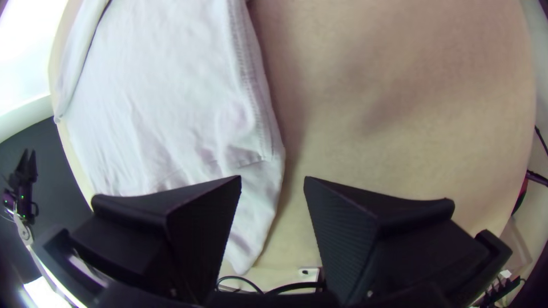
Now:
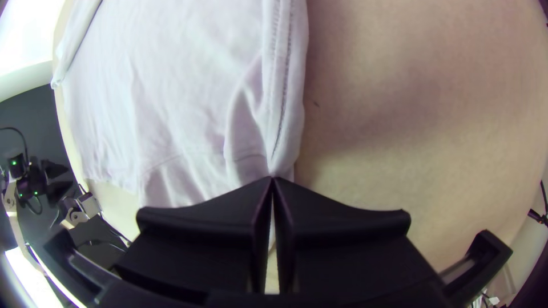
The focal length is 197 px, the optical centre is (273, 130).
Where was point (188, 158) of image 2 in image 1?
[186, 170]
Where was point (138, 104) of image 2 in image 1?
[139, 131]
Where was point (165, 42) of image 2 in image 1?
[152, 78]
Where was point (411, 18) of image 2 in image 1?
[347, 27]
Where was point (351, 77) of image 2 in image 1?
[299, 89]
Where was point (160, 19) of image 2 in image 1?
[145, 59]
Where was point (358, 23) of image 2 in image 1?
[299, 43]
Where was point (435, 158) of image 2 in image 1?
[392, 146]
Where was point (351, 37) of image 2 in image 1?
[294, 56]
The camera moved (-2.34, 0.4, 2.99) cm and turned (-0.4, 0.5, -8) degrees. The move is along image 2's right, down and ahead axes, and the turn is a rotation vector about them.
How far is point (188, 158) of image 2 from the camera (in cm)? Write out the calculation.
Match in image 1: (186, 170)
Lens distortion: too large to triangulate
Depth by eye ≈ 15.4 cm
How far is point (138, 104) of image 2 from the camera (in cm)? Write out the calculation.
Match in image 1: (139, 131)
Lens distortion: too large to triangulate
Depth by eye ≈ 16.3 cm
